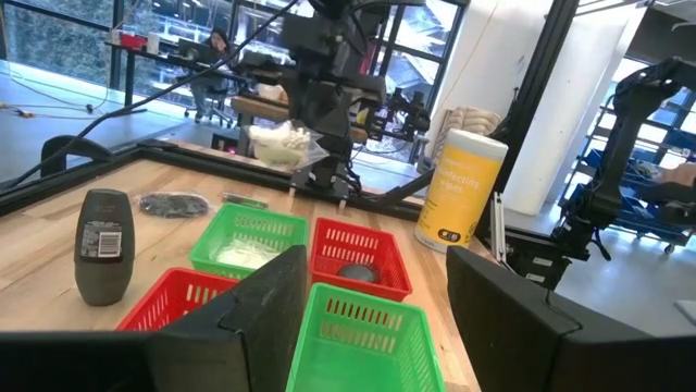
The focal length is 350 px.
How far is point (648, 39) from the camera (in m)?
4.33
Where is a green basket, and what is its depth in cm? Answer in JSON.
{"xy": [363, 350], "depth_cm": 35.2}
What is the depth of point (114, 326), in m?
0.31
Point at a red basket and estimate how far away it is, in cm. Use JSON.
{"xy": [185, 289], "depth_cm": 30.9}
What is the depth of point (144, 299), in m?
0.27
